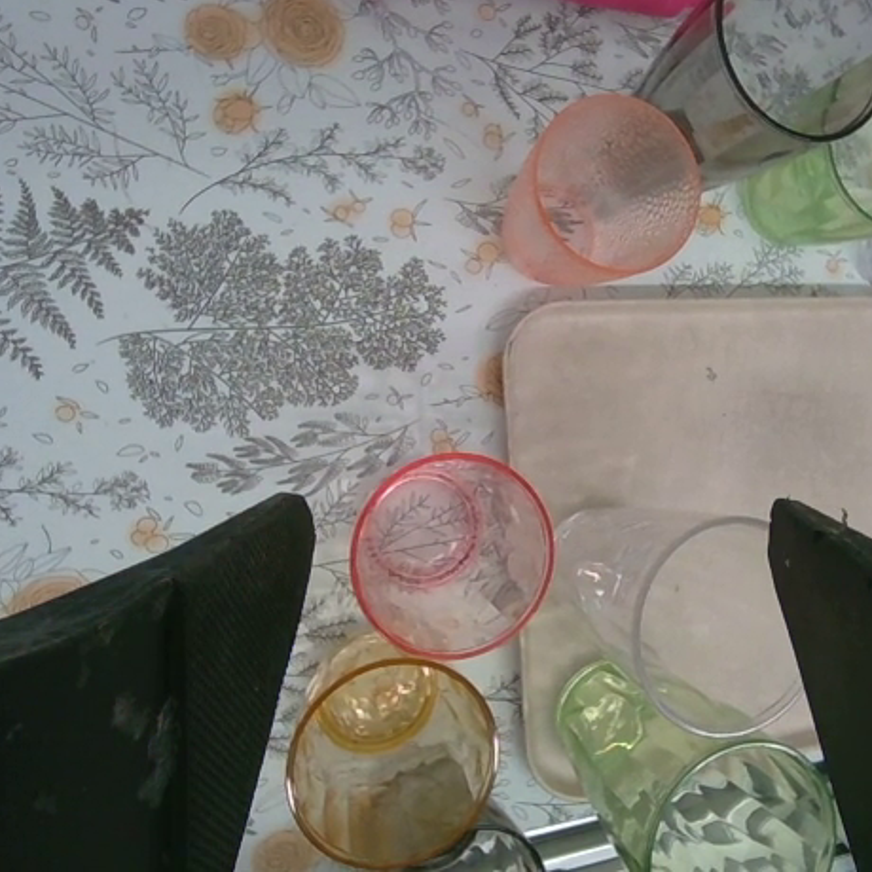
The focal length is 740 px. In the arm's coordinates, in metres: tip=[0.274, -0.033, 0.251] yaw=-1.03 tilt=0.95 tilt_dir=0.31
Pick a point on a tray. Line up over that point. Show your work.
Tray: pixel (704, 406)
Going straight down, the gripper lands at: (399, 475)
Offset right in the picture ≈ 0.176 m
Offset up in the picture ≈ 0.038 m
Picture right, in the arm's axes = (cos(yaw), sin(yaw)) = (cos(-1.03), sin(-1.03)) = (0.515, -0.857)
Picture up, in the arm's axes = (-sin(yaw), cos(yaw)) = (0.857, 0.515)
Move = offset right · picture right + offset up · picture up = 0.176 · (0.515, -0.857) + 0.038 · (0.857, 0.515) = (0.123, -0.131) m
Target = tip + move = (0.274, -0.033) + (0.123, -0.131) = (0.397, -0.164) m
Length of the move = √(0.123² + (-0.131)²) = 0.180 m
Already lined up (within 0.02 m)? 0.180 ≥ 0.02, so no
